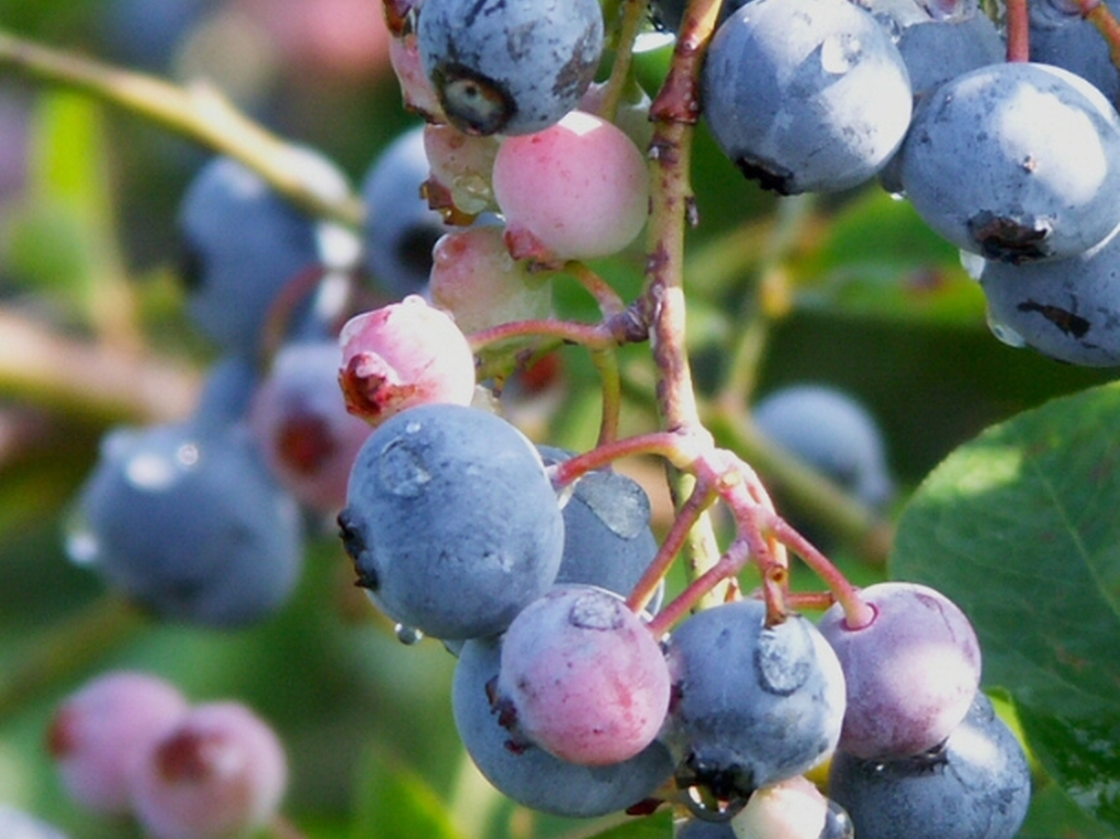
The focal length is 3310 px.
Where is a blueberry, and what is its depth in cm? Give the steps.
Position in the image: (452, 520)
Endpoints: (414, 410), (491, 632)
Apparent size = sqrt((491 - 414)^2 + (632 - 410)^2) = 235 px
True size ≈ 1.3 cm
Depth = focal length * true size / apparent size = 3310 * 1.3 / 235 = 18.3 cm
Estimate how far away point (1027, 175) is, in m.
0.186
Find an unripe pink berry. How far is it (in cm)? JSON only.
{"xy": [584, 676], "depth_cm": 17.6}
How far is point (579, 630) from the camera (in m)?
0.177
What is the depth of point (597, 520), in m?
0.191
